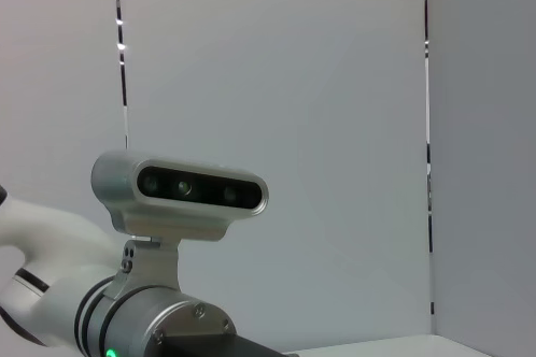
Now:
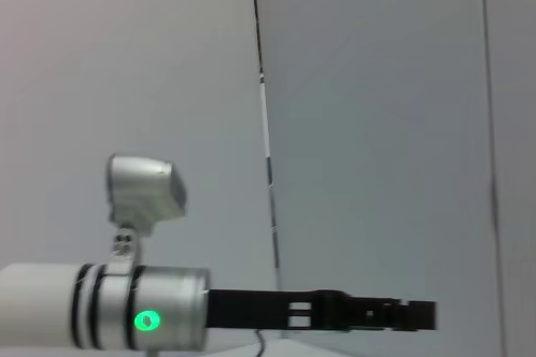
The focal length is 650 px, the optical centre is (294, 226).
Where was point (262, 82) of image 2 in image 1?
[426, 57]
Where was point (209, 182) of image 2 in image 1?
[364, 164]
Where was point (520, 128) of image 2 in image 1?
out of view
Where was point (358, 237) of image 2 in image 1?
[528, 233]
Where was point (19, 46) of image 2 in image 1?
[188, 23]
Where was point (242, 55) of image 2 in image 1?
[408, 30]
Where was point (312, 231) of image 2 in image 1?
[473, 223]
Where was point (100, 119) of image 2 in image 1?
[260, 98]
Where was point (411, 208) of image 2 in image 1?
out of view
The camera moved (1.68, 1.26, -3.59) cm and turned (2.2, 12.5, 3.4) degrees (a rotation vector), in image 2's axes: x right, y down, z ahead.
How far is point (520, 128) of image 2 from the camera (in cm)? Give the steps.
Same point in image 1: out of view, so can't triangulate
Depth by eye ≈ 59.1 cm
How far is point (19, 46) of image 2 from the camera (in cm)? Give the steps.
Same point in image 1: (188, 23)
Lens distortion: small
Without the rotation = (188, 23) rotated by (-2.2, -12.5, -3.4) degrees = (25, 49)
Parallax in x = 25 − 19 = 6 px, too small to triangulate
Depth by eye ≈ 78.3 cm
